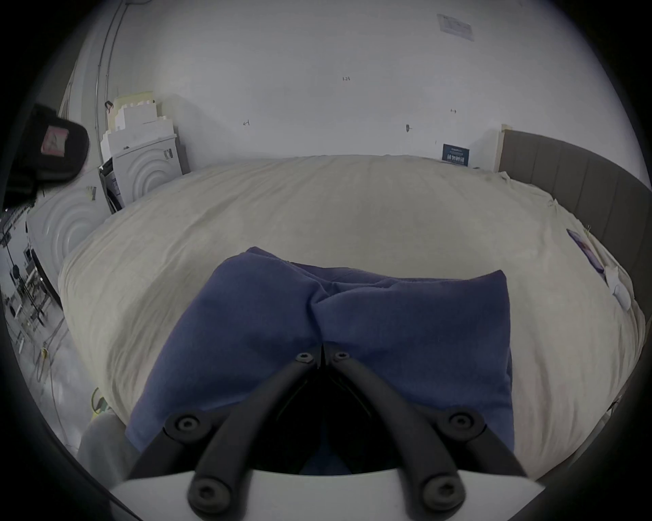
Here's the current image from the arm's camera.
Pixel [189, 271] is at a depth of nineteen centimetres.
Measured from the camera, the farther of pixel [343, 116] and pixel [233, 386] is pixel [343, 116].
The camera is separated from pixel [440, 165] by sixty-nine centimetres.
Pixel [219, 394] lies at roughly nine centimetres from the camera.
